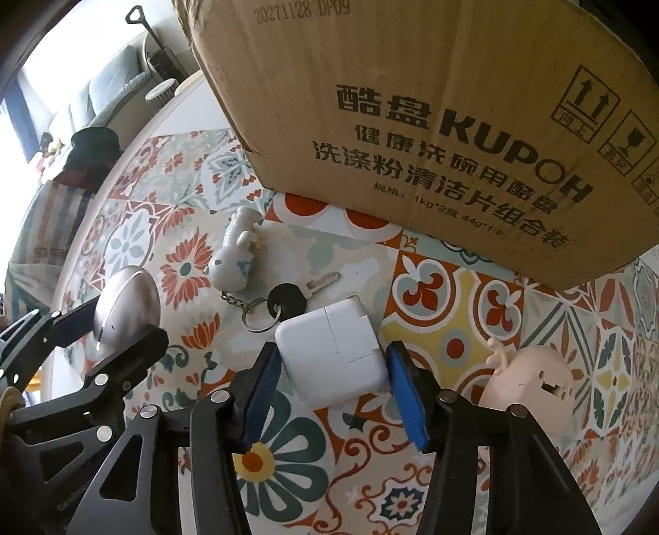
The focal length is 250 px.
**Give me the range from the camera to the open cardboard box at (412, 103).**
6.5 cm

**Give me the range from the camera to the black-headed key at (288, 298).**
14.0 cm

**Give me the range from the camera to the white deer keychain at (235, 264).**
13.0 cm

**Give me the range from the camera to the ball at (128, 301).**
9.9 cm

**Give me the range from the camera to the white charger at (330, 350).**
10.8 cm

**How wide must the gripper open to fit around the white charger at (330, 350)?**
4.3 cm

